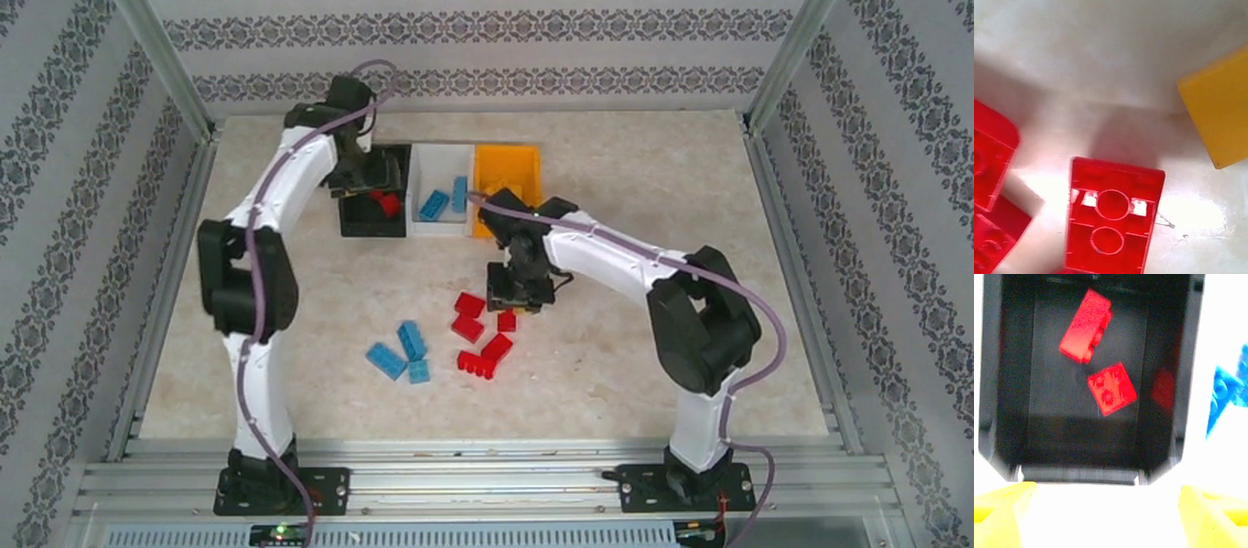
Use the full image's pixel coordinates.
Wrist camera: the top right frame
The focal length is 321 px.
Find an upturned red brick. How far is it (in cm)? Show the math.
Pixel: (1111, 219)
Edge pixels: (1068, 213), (1153, 227)
Span in the image = √((1153 − 1068)² + (227 − 213)²) = 86 px
Actual span ≈ 3.1 cm
Depth = focal length × actual span / span in the image = 321 × 3.1 / 86 = 11.6 cm
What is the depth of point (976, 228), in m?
0.14
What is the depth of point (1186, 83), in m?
0.10
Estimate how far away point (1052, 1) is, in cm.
11.0
